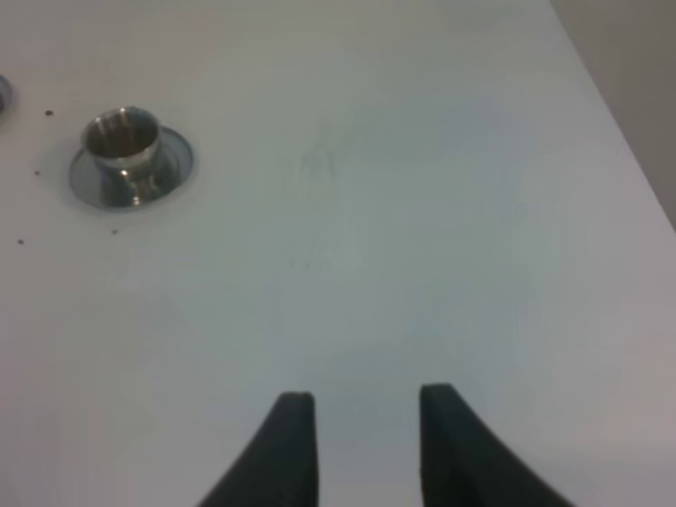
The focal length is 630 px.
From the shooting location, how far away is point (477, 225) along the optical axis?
19.62 inches

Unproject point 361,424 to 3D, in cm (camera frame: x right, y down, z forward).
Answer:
(1.6, 10.3, 39.5)

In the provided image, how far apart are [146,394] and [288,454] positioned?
13.54 inches

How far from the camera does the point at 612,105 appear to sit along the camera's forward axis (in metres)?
0.652

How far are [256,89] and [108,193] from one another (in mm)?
181

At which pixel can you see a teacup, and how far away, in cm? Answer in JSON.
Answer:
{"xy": [123, 148], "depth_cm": 51.8}

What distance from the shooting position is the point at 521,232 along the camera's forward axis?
49.3 centimetres

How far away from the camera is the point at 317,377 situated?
0.416 m

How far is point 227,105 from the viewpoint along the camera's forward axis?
595 millimetres

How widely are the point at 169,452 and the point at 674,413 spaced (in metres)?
0.310

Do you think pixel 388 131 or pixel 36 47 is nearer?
pixel 388 131

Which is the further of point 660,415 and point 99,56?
point 99,56

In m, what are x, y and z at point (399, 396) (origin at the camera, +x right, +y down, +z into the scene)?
(0.041, 0.089, 0.407)

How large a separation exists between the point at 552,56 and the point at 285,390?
0.442m

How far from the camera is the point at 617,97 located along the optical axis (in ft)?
2.111

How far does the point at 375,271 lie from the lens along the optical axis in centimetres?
47.1

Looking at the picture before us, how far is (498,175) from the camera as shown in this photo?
53.3cm

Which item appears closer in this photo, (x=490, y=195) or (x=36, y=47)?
(x=490, y=195)
